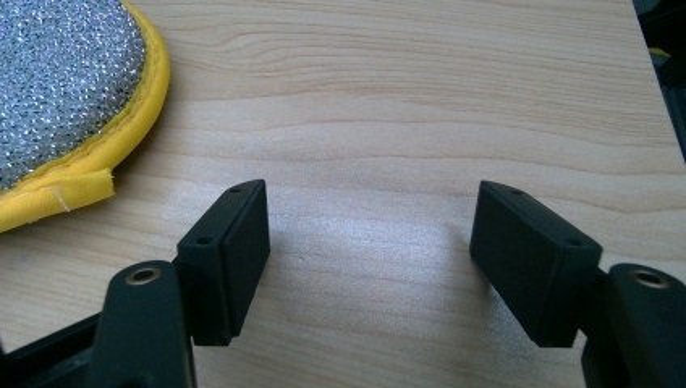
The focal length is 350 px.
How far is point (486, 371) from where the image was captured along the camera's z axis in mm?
93

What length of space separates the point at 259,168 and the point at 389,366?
7.4 cm

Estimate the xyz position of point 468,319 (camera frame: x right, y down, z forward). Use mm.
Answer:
(36, 35, 99)

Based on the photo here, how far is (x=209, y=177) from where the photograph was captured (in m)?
0.120

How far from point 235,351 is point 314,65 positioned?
11.0cm

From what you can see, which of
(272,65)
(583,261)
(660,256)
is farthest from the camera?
(272,65)

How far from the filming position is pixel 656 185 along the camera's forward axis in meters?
0.119

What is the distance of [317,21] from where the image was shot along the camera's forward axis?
0.159 m

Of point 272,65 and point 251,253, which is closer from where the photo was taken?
point 251,253

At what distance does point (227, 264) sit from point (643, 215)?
0.422 ft

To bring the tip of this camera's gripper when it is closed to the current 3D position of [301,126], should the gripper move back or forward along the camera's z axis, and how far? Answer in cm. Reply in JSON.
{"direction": "forward", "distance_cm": 1.8}

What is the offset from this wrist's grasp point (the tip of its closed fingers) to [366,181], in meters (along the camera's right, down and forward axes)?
(-0.001, -0.011, 0.007)

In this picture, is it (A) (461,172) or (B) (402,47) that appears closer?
(A) (461,172)

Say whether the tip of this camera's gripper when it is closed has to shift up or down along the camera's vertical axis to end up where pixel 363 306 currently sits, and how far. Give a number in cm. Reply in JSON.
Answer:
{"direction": "down", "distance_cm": 2.6}

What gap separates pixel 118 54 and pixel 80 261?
0.216 feet

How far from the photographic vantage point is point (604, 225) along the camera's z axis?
0.112 metres

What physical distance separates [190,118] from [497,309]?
0.403 feet

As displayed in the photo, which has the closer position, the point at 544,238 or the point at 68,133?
the point at 544,238

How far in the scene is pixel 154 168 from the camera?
12.1cm

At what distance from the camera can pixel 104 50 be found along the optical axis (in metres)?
0.110

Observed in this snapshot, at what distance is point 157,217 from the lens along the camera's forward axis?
0.370 ft

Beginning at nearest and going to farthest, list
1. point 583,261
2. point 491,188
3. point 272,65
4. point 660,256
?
point 583,261 → point 491,188 → point 660,256 → point 272,65

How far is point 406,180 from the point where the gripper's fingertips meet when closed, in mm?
19

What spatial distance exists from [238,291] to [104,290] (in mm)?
59

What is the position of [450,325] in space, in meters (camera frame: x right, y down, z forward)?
(0.030, 0.037, 0.098)

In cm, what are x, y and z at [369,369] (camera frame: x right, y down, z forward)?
(0.7, 4.7, 9.3)

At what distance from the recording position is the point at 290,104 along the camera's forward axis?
13.5 centimetres
